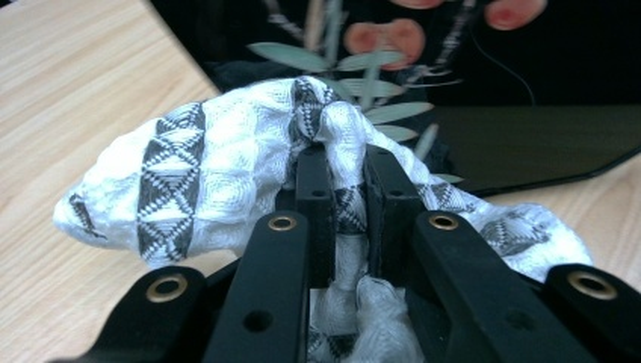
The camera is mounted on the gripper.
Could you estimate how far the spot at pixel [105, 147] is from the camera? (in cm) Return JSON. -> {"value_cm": 18.8}
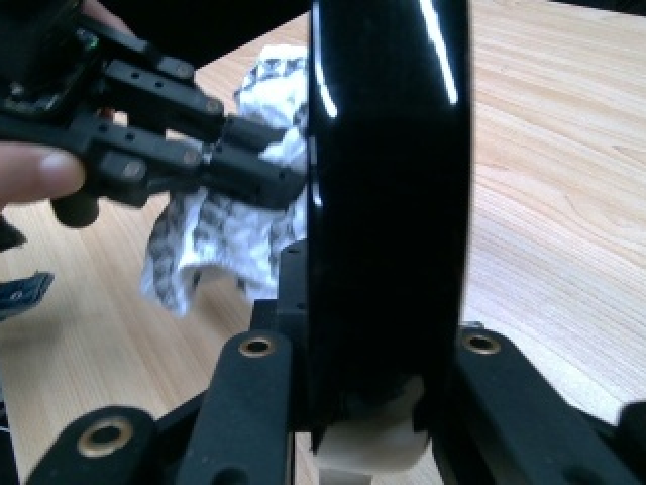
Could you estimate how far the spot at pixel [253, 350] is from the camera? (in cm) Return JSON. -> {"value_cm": 7.5}
